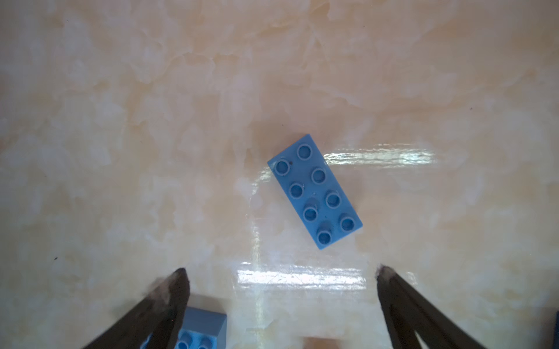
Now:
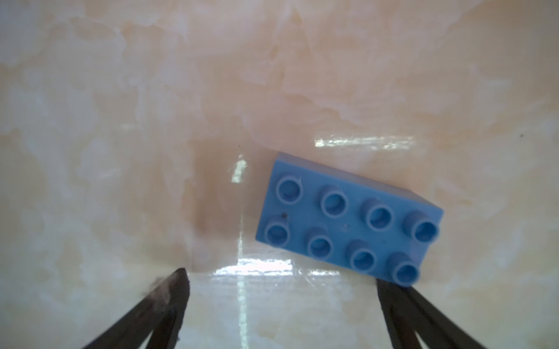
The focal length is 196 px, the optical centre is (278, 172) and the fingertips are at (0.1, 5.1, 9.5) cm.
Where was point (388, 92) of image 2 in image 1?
[378, 85]
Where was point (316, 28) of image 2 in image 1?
[330, 48]
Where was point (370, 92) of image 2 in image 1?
[366, 86]
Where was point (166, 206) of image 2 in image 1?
[233, 167]
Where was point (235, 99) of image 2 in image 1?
[280, 95]
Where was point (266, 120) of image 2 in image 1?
[300, 107]
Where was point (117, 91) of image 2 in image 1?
[208, 94]
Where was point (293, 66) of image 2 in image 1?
[316, 73]
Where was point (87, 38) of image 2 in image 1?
[192, 64]
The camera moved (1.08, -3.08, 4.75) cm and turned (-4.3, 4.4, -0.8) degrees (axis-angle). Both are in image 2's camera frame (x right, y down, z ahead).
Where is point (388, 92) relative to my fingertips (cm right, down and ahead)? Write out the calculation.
In image 1: (378, 85)
Lens distortion: small
With the camera's turn undone = (378, 85) rotated by (4.3, -4.4, 0.8) degrees = (364, 72)
Shift in x = 364 - 388 = -24 px
Pixels from centre = 364 - 278 = 86 px
Depth = (focal length * move right - pixels from centre * move ahead) / shift = (196 * 1.08 - 86 * 4.75) / (-24) = (211.68 - 408.5) / (-24) = -196.82 / (-24) = 8.2 cm
Right of the camera ~ 4.6 cm
Down from the camera ~ -3.1 cm
Offset = (right, down, depth) - fingertips = (4.6, -3.1, 8.2) - (0.1, 5.1, 9.5) = (4.5, -8.2, -1.3) cm
Is that point where the fingertips would close? no
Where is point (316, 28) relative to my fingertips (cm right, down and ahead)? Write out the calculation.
In image 1: (330, 48)
Lens distortion: small
With the camera's turn undone = (330, 48) rotated by (4.3, -4.4, 0.8) degrees = (318, 30)
Shift in x = 318 - 316 = 2 px, too small to triangulate
Depth by eye ~ 8.0 cm
Right of the camera ~ 1.6 cm
Down from the camera ~ -5.5 cm
Offset = (right, down, depth) - fingertips = (1.6, -5.5, 8.0) - (0.1, 5.1, 9.5) = (1.5, -10.6, -1.5) cm
Is that point where the fingertips would close? no
